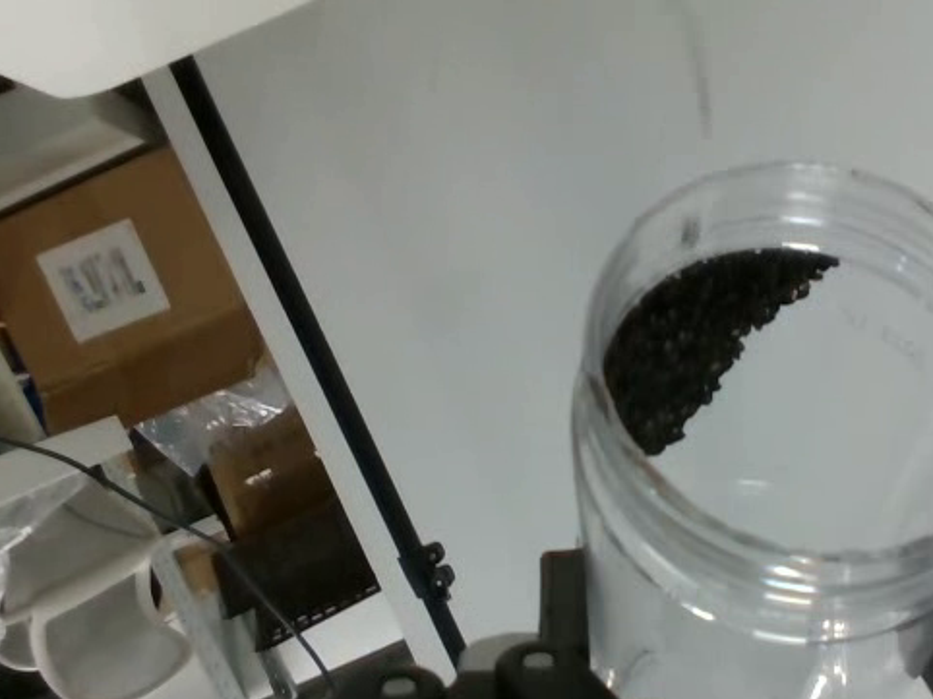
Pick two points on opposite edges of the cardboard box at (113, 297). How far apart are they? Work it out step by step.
Real size ≈ 23.8 cm
Edge pixels: (64, 190), (165, 411)
Apparent size = √((165 − 64)² + (411 − 190)²) = 243 px
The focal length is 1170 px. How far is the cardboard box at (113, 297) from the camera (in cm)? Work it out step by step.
Distance from the camera = focal length × real size / apparent size = 1170 × 23.8 / 243 = 114.6 cm
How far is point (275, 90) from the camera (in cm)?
99.3
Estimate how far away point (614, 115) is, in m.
0.97
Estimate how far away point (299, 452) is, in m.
1.66
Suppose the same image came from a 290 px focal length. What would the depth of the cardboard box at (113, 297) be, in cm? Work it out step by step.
Distance from the camera = focal length × real size / apparent size = 290 × 23.8 / 243 = 28.4 cm
